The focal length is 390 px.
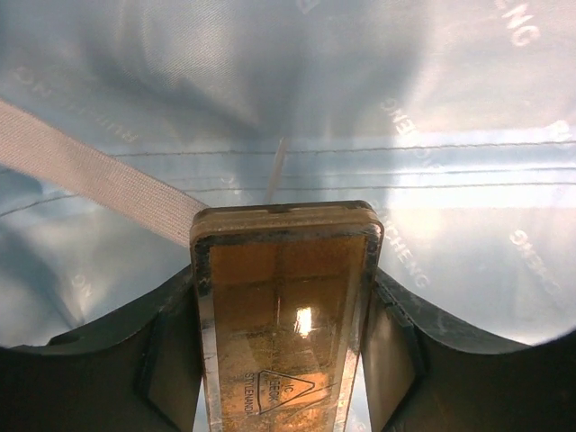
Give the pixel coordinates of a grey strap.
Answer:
(43, 153)

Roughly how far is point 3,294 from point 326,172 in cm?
13.7

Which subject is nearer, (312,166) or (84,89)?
(84,89)

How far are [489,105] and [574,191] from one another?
0.05m

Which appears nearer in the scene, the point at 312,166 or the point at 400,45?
the point at 400,45

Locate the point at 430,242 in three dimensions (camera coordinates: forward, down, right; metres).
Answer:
(0.167, 0.011, 0.062)

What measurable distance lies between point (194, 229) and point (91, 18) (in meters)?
0.09

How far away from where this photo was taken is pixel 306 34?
0.13 m

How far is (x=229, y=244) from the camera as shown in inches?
3.86

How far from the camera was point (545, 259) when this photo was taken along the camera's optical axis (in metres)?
0.16

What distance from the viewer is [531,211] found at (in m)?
0.16

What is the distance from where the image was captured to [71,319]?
0.552 feet

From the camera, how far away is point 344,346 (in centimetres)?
12.2

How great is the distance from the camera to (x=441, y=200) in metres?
0.16

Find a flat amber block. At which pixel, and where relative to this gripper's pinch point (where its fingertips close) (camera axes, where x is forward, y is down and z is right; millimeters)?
(285,298), offset (-40, 4, 2)

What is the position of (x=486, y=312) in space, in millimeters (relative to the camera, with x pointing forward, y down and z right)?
(172, 43, 89)

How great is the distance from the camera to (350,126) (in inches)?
5.87

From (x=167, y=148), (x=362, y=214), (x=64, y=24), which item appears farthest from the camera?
(x=167, y=148)

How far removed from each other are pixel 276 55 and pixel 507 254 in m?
0.12
